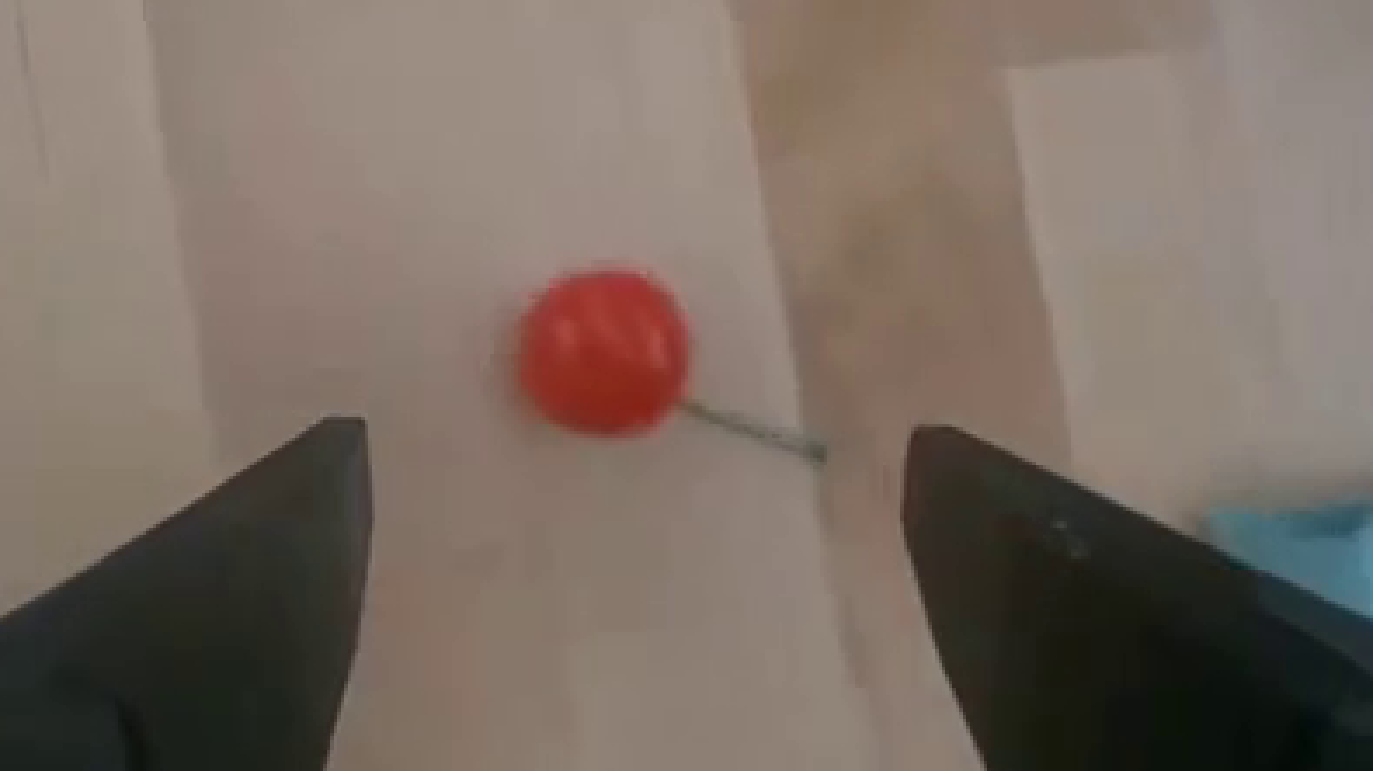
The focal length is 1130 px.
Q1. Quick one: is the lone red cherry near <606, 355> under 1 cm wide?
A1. No

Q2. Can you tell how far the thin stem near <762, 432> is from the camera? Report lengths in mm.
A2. Somewhere near 183 mm.

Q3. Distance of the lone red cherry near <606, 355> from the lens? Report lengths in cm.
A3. The camera is 17.0 cm from the lone red cherry near <606, 355>.

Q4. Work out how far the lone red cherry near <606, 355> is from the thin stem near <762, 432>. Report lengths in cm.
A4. I get 3.2 cm.

